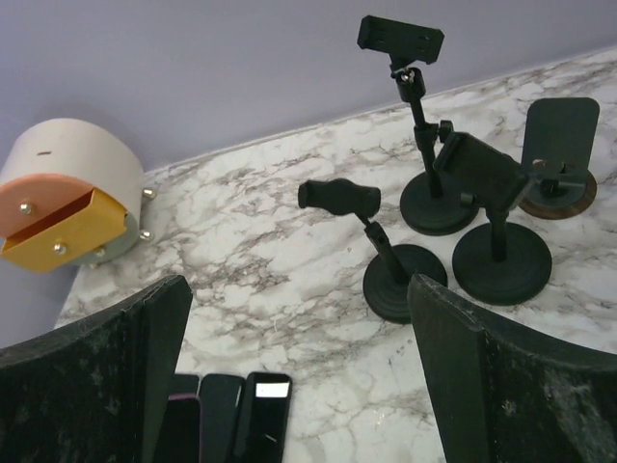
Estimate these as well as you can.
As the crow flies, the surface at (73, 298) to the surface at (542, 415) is 93 cm.
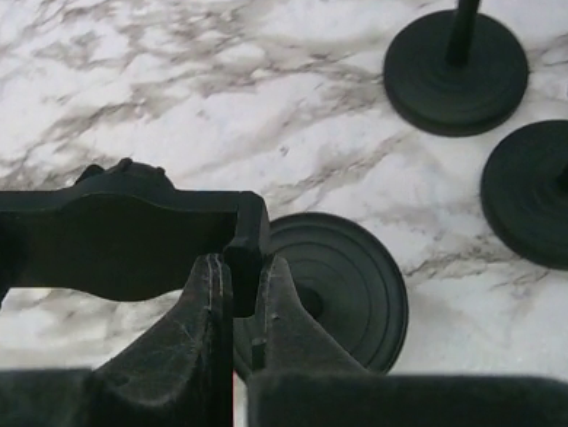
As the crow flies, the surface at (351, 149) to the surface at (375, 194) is 4 cm.
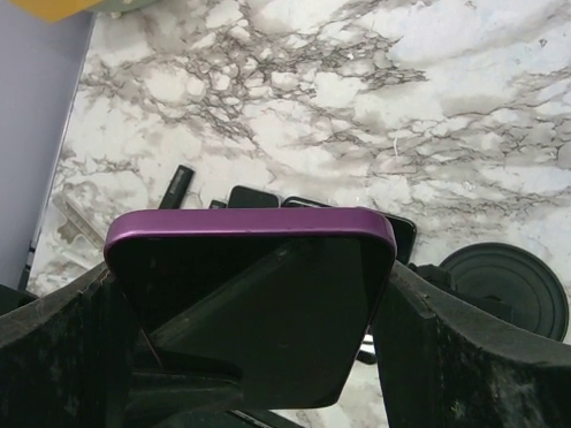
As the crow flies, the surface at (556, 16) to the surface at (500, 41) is 5 cm.
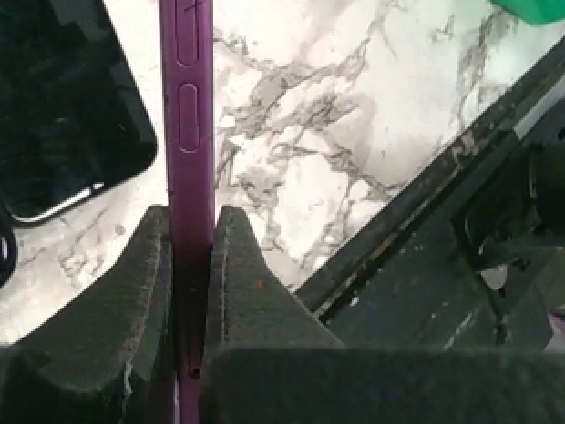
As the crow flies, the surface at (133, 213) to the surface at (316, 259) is 10 cm.
